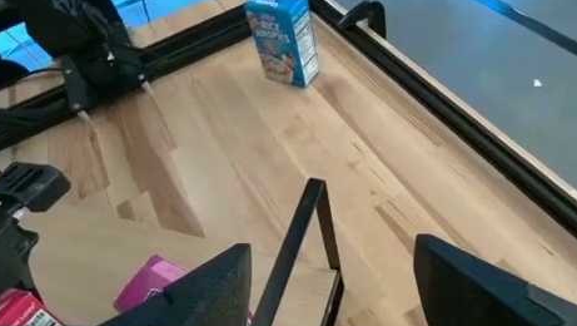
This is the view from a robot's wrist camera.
Q1. From the camera's viewpoint, is the spot at (459, 168) closer in than the spot at (479, 319)? (Y/N)
A1. N.

Q2. Where along the depth axis is the spot at (38, 324), counting from the camera? Roughly is fine. Reply in plain English.
A2. From the lens, the spot at (38, 324) is about 254 mm away.

Q3. Where along the depth axis is the spot at (288, 310), counting from the camera? Roughly is fine. Reply in plain English.
A3. The spot at (288, 310) sits 345 mm from the camera.

Q4. Is the spot at (277, 228) in front of the spot at (482, 109), as seen from the camera? (Y/N)
A4. Y.

Q5. Could you check if the spot at (392, 246) is closer to the camera than 200 mm? (Y/N)
A5. N.

